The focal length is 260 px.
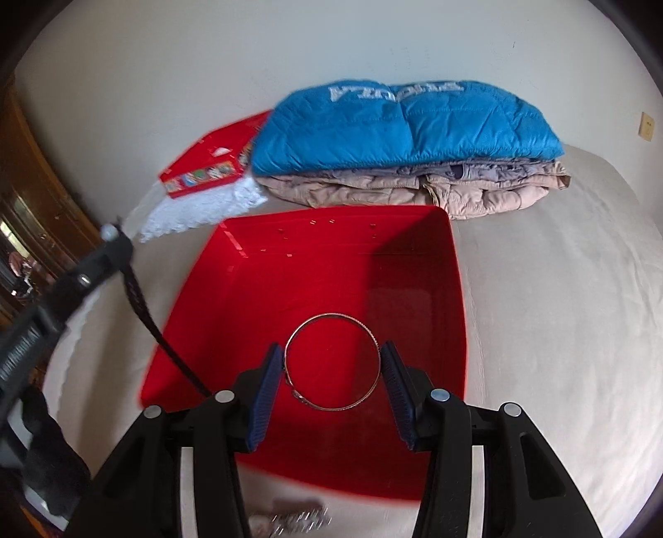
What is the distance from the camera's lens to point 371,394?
0.641ft

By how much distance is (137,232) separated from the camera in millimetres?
505

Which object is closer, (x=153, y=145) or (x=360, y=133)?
(x=360, y=133)

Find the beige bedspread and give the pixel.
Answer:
[560, 331]

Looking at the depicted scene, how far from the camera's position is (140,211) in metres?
0.596

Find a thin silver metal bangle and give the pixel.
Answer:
[332, 360]

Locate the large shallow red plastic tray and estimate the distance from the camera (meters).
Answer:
(257, 290), 0.291 meters

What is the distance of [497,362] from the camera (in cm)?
18.0

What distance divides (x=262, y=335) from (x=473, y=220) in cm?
28.2

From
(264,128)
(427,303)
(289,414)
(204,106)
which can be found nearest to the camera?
(289,414)

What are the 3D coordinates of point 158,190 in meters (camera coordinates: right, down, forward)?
(-0.555, -0.295, 0.642)

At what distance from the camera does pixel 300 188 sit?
36.1 cm

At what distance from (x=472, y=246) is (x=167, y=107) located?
0.853 metres

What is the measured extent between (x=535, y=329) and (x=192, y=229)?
0.525 meters

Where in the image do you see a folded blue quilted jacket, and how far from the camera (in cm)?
[406, 124], 27.6 cm

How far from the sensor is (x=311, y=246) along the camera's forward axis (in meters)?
0.292

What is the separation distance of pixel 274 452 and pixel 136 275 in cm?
42.0

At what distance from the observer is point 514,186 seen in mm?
260

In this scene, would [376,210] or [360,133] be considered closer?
[376,210]

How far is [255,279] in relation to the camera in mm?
301

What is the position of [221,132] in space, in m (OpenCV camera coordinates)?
(-0.310, -0.420, 0.576)
